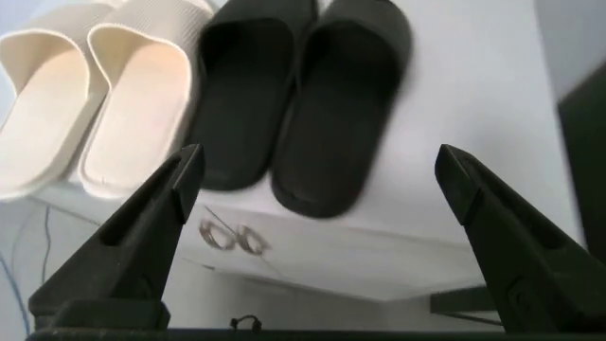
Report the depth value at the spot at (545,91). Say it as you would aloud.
Thirty-one centimetres.
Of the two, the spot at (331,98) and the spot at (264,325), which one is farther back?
The spot at (264,325).
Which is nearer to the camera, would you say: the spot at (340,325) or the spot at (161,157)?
The spot at (161,157).
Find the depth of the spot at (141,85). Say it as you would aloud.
Thirty-four centimetres.
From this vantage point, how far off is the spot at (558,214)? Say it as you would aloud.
Twenty-six centimetres.
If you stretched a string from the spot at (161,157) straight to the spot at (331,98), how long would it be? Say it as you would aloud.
Eighteen centimetres.
